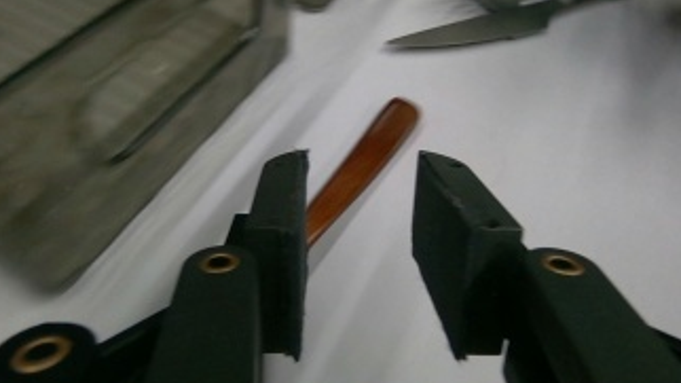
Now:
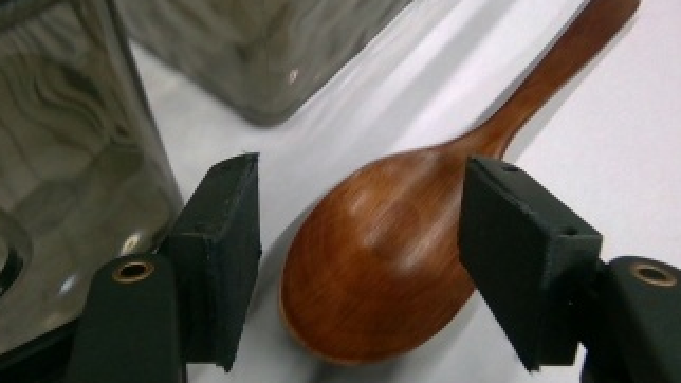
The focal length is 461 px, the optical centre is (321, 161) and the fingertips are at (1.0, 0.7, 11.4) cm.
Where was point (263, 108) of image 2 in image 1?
[49, 279]
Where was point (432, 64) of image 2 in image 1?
[226, 201]
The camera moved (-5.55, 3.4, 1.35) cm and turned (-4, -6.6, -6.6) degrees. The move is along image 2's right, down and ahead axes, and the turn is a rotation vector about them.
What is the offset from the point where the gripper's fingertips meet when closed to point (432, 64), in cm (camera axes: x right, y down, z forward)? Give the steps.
Match in image 1: (226, 201)
Lens distortion: small
With the camera's turn undone = (226, 201) rotated by (4, 6.6, 6.6) degrees = (278, 160)
Parallax in x = 278 - 432 = -154 px
Pixels from centre = 278 - 321 = -43 px
Depth = (focal length × move right - pixels from centre × move ahead) / parallax = (461 × (-5.55) - (-43) × 1.35) / (-154) = (-2558.55 - (-58.05)) / (-154) = -2500.5 / (-154) = 16.2 cm
Right of the camera = (x - centre x) × depth / focal length = (432 - 321) × 16.2 / 461 = 3.9 cm
Down from the camera = (y - centre y) × depth / focal length = (64 - 161) × 16.2 / 461 = -3.4 cm
From the fingertips = (right, down, depth) - fingertips = (3.9, -3.4, 16.2) - (1.0, 0.7, 11.4) = (2.9, -4.1, 4.8) cm
Between the fingers? no
